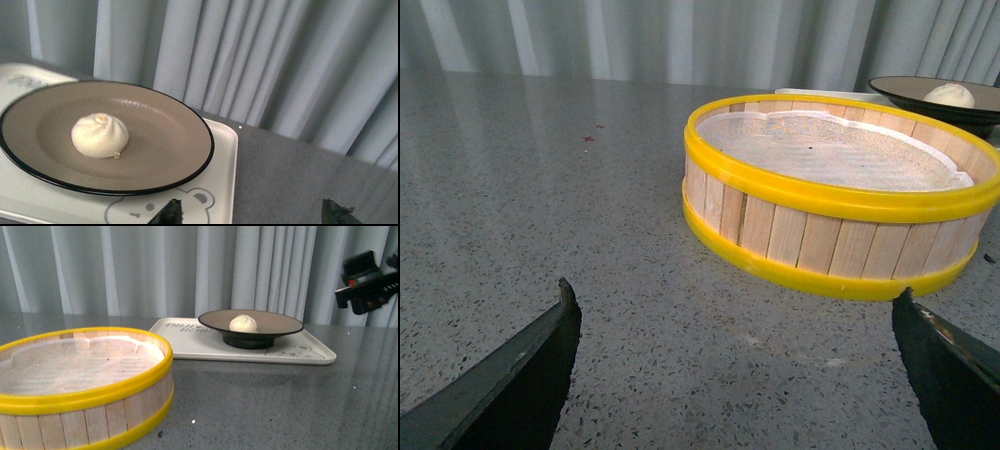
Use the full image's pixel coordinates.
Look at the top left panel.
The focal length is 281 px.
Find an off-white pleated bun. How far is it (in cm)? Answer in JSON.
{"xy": [100, 134], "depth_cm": 29.5}
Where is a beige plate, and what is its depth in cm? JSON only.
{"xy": [161, 147], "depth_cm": 36.8}
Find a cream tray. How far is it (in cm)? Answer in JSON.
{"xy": [218, 183], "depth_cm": 36.5}
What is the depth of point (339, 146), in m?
0.544
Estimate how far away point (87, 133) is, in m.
0.294
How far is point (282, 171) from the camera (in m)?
0.442
